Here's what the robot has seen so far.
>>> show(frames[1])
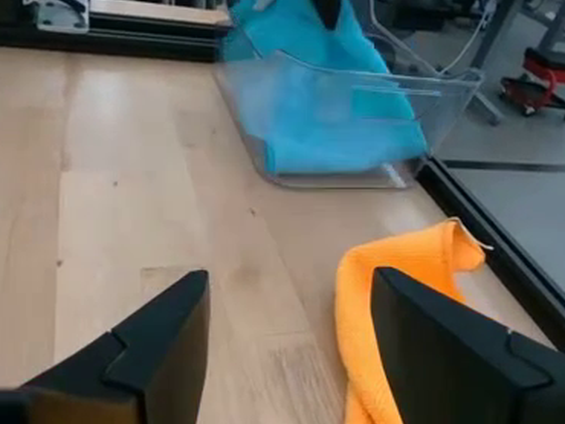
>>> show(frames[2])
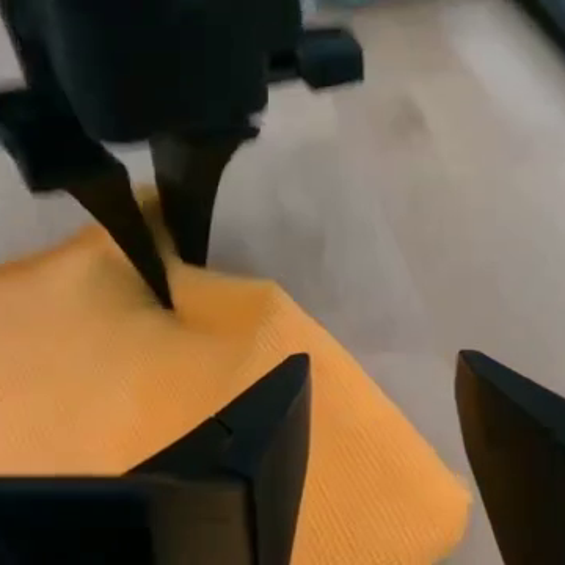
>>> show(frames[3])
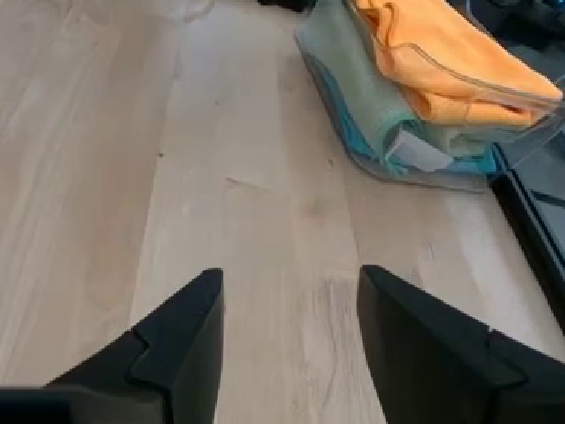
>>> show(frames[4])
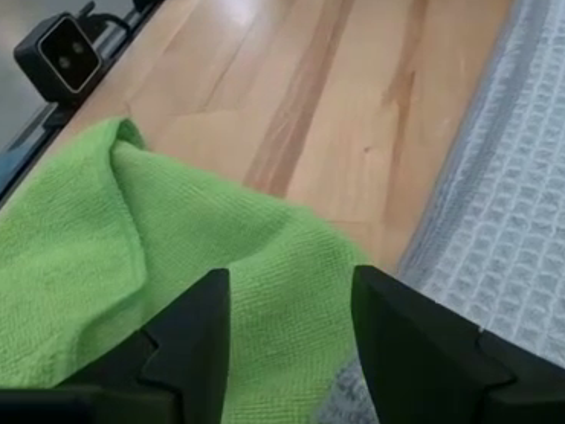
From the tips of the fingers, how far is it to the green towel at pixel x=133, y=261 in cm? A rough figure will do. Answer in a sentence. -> The separation between the fingertips and the green towel at pixel x=133, y=261 measures 10cm.
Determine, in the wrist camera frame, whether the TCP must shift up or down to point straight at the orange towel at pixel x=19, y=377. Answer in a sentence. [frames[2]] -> Going by the hand-eye camera, the hand must shift toward the orange towel at pixel x=19, y=377 down.
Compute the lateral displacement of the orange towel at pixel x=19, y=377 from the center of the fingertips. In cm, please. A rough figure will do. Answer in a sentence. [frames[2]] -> In the left-right direction, the orange towel at pixel x=19, y=377 is displaced from the claw by 14cm to the left.
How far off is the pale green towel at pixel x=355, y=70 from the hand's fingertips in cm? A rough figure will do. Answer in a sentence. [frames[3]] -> The pale green towel at pixel x=355, y=70 lies roughly 35cm from the fingertips.
